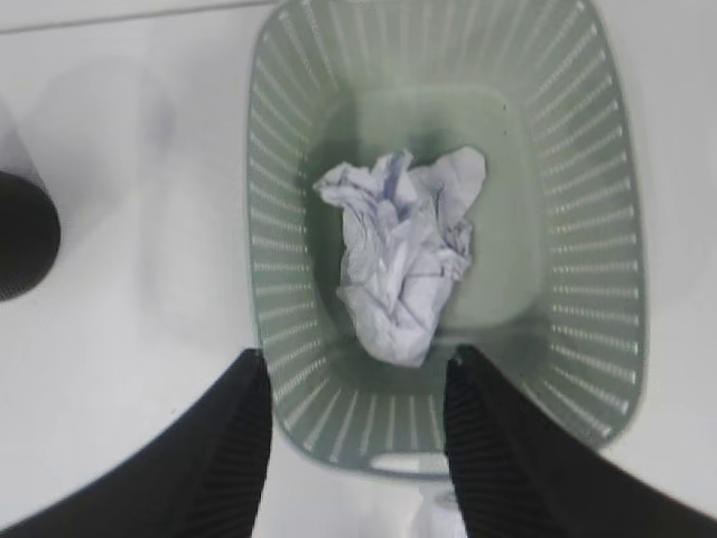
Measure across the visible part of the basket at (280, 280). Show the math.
True span ≈ 16.0 cm
Edges: (249, 240), (642, 240)
Span in pixels = 642 − 249 = 393 px
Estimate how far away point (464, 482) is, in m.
0.103
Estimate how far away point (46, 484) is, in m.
0.316
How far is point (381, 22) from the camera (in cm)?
26.9
